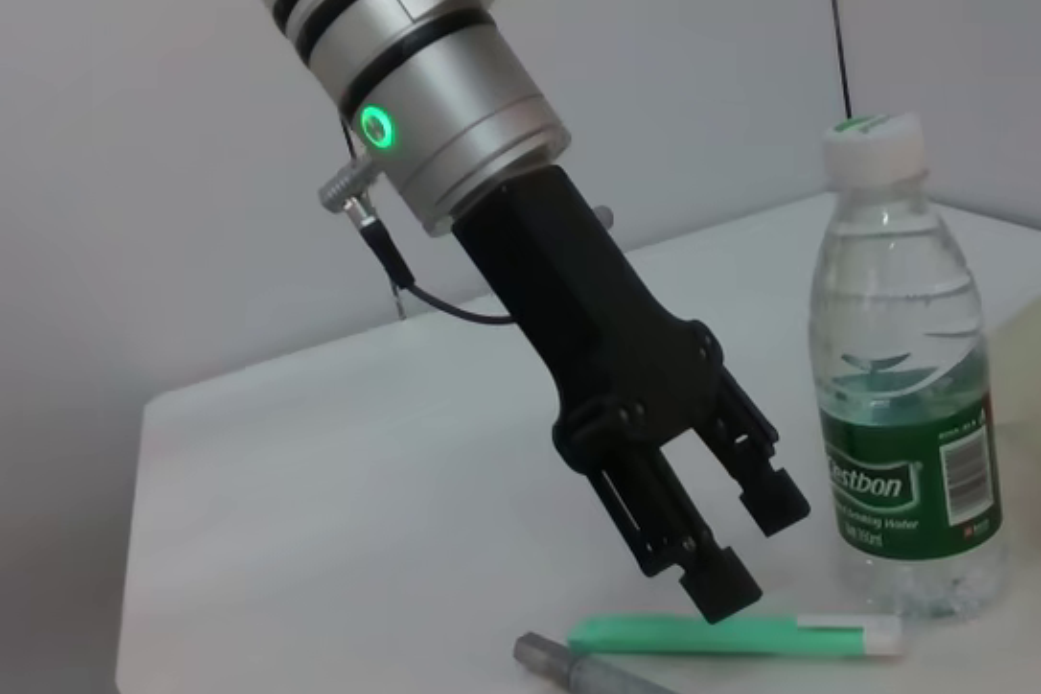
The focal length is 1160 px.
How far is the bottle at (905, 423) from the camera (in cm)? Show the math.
Physical span ≈ 17.5 cm
Opposite edges: (875, 118), (925, 618)
Apparent span = √((925 - 875)² + (618 - 118)²) = 502 px
Depth = focal length · physical span / apparent span = 1160 · 17.5 / 502 = 40.4 cm
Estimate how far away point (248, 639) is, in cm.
50.2
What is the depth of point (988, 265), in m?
0.75
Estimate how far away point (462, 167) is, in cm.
35.9
